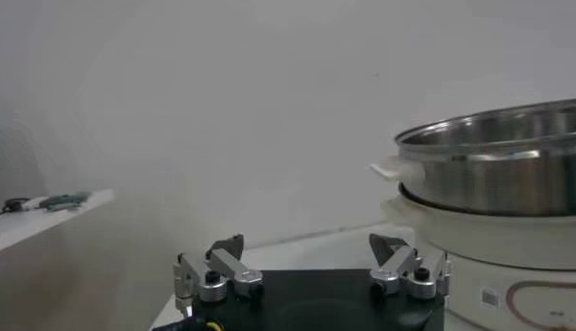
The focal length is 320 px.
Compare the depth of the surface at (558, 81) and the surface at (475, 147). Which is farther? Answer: The surface at (558, 81) is the more distant one.
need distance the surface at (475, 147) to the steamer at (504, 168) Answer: Around 3.1 cm.
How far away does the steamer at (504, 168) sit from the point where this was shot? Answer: 29.6 cm from the camera.
